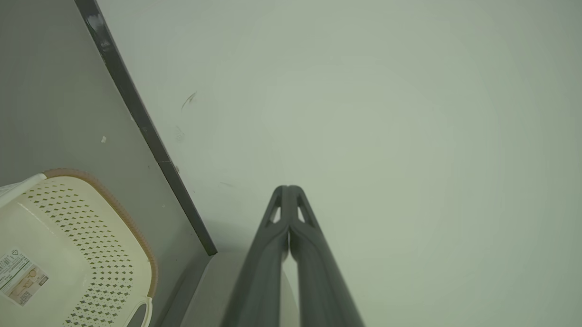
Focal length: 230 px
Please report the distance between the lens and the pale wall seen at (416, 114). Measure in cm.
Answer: Approximately 50.4 cm.
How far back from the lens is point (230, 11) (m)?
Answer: About 0.449 m.
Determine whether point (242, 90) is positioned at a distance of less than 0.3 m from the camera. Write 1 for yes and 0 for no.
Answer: 0
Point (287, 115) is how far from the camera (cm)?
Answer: About 55.0 cm.
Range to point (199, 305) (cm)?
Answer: Close to 57.4 cm.
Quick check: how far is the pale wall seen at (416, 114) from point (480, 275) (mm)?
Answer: About 629 mm, straight-line.
